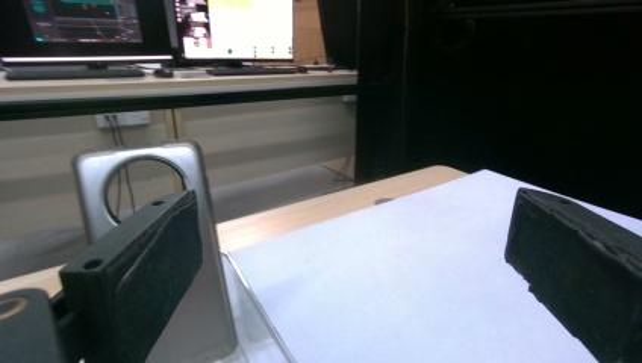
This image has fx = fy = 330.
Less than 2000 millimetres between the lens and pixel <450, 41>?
Yes.
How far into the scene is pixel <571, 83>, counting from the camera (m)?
1.114
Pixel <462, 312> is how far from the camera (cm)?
30.1
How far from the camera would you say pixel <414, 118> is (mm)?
1573
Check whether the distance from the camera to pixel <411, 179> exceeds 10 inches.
Yes.
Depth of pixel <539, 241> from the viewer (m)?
0.081
